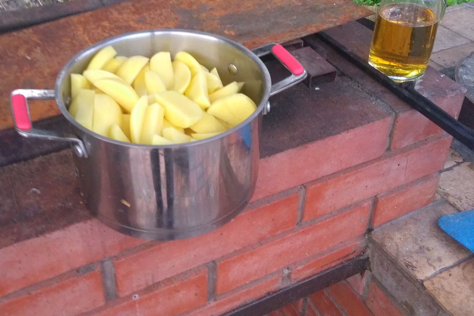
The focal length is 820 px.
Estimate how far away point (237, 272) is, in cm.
115.8
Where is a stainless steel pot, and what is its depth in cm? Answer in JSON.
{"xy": [169, 169], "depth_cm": 84.2}
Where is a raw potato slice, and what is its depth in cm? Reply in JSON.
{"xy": [118, 91], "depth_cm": 91.0}
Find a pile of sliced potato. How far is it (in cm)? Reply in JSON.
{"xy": [155, 99], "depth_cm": 90.6}
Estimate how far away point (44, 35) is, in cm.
113.1
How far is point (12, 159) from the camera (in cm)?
102.2
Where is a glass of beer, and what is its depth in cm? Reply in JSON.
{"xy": [406, 27], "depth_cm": 107.7}
